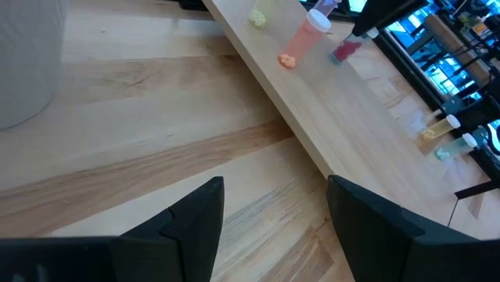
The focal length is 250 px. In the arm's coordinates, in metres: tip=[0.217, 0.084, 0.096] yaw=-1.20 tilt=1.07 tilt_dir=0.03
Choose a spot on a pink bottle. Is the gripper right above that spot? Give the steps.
Pink bottle: at (315, 27)
Going straight down, the gripper lands at: (189, 245)
Gap right in the picture: about 0.064 m
Gap up in the picture: about 0.192 m
Picture right, in the arm's axes = (cos(yaw), sin(yaw)) = (cos(-1.20), sin(-1.20)) = (0.362, -0.932)
Picture up, in the arm's axes = (-sin(yaw), cos(yaw)) = (0.932, 0.362)
Move = gap right * picture right + gap up * picture up = 0.064 * (0.362, -0.932) + 0.192 * (0.932, 0.362) = (0.202, 0.010) m
Goal = tip + move = (0.217, 0.084) + (0.202, 0.010) = (0.419, 0.094) m
Length of the move = sqrt(0.202^2 + 0.010^2) = 0.202 m
Lined up (within 0.02 m)? 0.202 >= 0.02, so no
